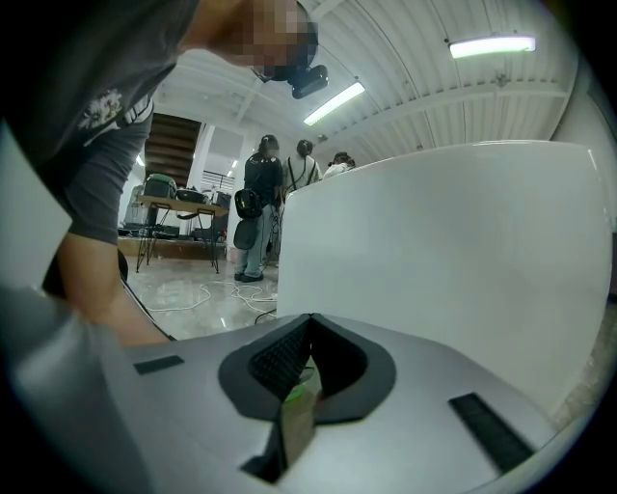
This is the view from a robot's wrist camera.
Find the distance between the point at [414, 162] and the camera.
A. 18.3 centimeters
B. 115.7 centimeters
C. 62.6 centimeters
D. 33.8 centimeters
A
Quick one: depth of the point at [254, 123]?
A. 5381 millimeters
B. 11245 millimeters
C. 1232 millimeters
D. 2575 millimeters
D
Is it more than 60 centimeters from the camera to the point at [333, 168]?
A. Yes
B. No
A
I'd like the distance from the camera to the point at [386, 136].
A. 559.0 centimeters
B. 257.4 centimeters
B
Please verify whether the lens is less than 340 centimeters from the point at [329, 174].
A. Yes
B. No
A
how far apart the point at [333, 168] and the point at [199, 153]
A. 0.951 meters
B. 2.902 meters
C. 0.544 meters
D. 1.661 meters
B
